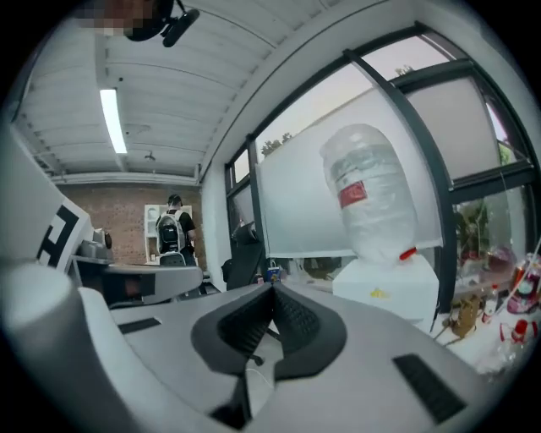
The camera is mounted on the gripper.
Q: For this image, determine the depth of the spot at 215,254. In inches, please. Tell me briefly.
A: Looking through the camera, the spot at 215,254 is about 88.5 inches away.
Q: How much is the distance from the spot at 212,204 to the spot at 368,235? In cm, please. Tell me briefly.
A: The 3D distance between the spot at 212,204 and the spot at 368,235 comes to 245.9 centimetres.
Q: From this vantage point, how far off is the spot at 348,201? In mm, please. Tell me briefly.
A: From the lens, the spot at 348,201 is about 375 millimetres away.
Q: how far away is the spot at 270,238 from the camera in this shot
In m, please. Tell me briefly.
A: Along the camera's viewing axis, the spot at 270,238 is 1.609 metres out.
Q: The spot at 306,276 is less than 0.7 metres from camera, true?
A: no
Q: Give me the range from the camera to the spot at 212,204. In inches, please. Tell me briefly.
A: From the viewpoint of this photo, the spot at 212,204 is 90.4 inches away.
